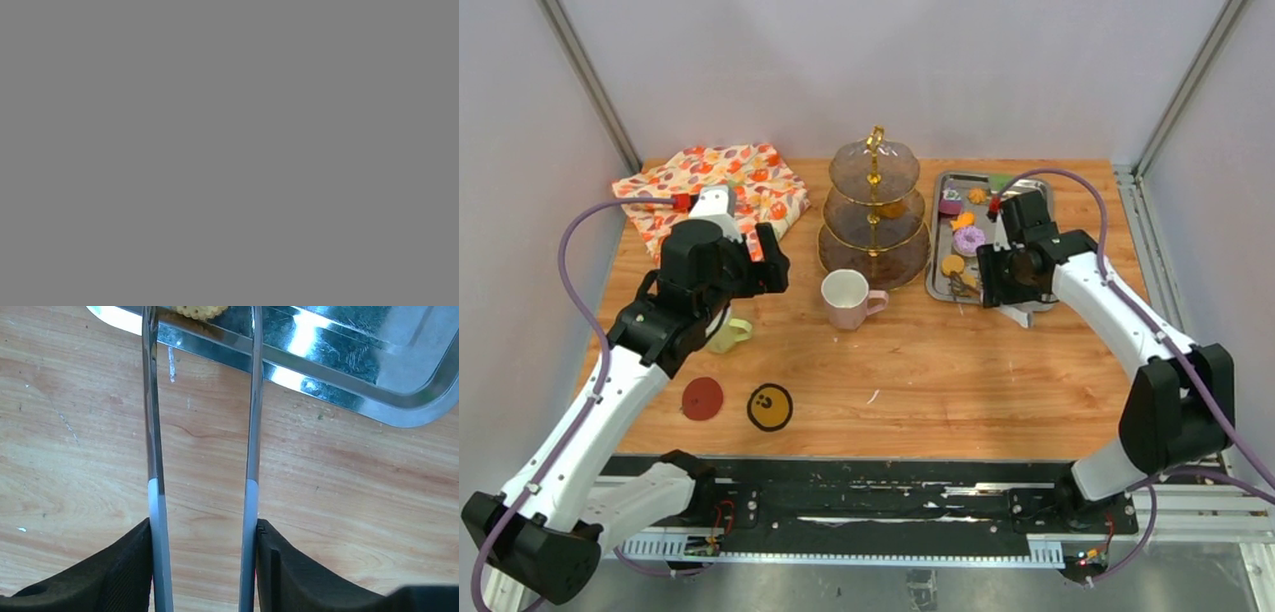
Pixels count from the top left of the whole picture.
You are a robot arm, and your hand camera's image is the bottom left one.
Operator: What is the distance between the camera and the tray located at column 398, row 371, in m? No need to be exact. Use a full sentence.
Robot: The picture puts the tray located at column 398, row 371 at a depth of 0.22 m.
Operator: Looking at this frame, should the TCP go left to align with the tray located at column 398, row 371? Reply YES or NO.
Robot: NO
